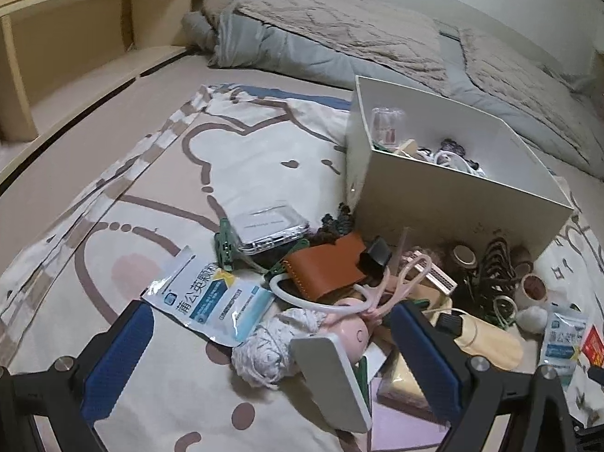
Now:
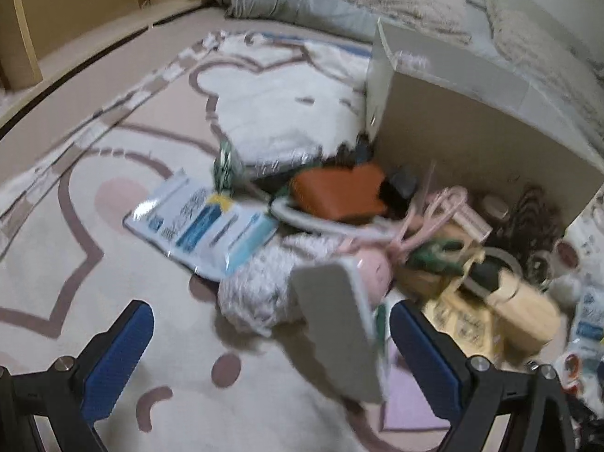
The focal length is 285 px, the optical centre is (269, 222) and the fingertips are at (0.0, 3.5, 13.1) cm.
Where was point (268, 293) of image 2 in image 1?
[274, 359]
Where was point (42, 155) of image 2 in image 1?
[52, 226]
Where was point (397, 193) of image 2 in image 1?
[374, 262]
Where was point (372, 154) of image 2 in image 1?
[353, 224]
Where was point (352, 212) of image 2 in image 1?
[336, 286]
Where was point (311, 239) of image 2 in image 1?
[304, 311]
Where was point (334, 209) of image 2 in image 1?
[321, 282]
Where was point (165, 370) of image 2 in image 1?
[193, 419]
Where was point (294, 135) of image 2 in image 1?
[283, 208]
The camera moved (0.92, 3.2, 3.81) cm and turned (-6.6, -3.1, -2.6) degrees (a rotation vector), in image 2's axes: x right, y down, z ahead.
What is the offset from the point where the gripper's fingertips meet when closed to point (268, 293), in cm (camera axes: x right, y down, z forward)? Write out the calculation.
Same point in image 1: (274, 359)
Lens distortion: too large to triangulate
Estimated depth ≈ 13.9 cm
Right of the camera = (x - centre x) · depth / focal length = (268 - 269) · 13.9 / 285 = 0.0 cm
Down from the camera = (y - centre y) · depth / focal length = (293 - 222) · 13.9 / 285 = 3.5 cm
Offset = (right, down, depth) - fingertips = (0.0, 3.5, 13.9) - (0.0, 3.5, 13.1) = (0.0, 0.0, 0.8) cm
If I closed now, would that point be between the fingertips? maybe
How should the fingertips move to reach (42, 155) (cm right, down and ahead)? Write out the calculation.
Same point in image 1: (52, 226)
Lens distortion: too large to triangulate
Estimated depth ≈ 21.2 cm
Right of the camera ≈ -22.7 cm
Down from the camera ≈ -6.7 cm
Offset = (right, down, depth) - fingertips = (-22.7, -6.7, 21.2) - (0.0, 3.5, 13.1) = (-22.7, -10.2, 8.1) cm
If I closed now, would that point be between the fingertips? no
